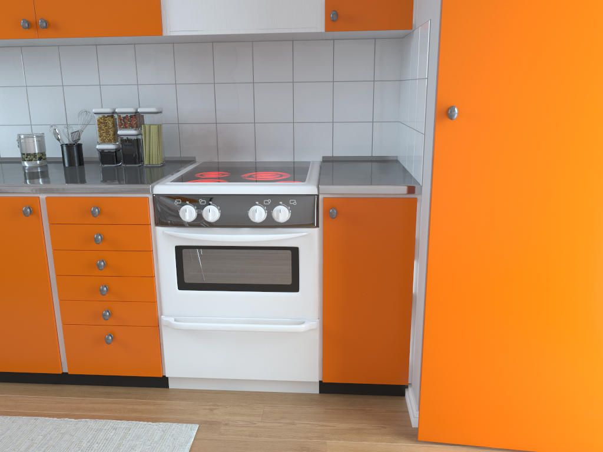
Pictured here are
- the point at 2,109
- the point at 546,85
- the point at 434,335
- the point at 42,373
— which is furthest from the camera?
the point at 2,109

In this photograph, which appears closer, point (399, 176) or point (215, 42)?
point (399, 176)

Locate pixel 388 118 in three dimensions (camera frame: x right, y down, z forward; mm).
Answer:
(482, -476, 2443)

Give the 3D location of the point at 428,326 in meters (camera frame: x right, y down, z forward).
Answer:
(0.46, 0.35, 1.70)

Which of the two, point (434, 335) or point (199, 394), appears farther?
point (199, 394)

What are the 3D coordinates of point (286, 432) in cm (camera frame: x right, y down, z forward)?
(0, 76, 188)

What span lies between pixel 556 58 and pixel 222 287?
52.8 inches

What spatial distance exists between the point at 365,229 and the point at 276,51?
1019mm

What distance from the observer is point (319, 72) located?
7.93 feet

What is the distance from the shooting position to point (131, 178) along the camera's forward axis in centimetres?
207

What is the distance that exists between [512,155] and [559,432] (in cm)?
94

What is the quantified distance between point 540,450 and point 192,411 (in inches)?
48.7

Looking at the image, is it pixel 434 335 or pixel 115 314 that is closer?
pixel 434 335

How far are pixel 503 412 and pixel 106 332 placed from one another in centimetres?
150

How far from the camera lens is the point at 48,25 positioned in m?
2.12

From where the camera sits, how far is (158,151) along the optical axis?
2362 millimetres

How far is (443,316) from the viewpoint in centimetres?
168

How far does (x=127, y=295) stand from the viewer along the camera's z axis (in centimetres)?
204

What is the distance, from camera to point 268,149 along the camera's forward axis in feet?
8.29

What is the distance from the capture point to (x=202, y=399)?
82.1 inches

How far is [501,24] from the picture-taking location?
1.44 m

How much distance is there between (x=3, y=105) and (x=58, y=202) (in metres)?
0.96

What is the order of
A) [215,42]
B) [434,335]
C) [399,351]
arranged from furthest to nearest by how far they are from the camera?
[215,42] → [399,351] → [434,335]
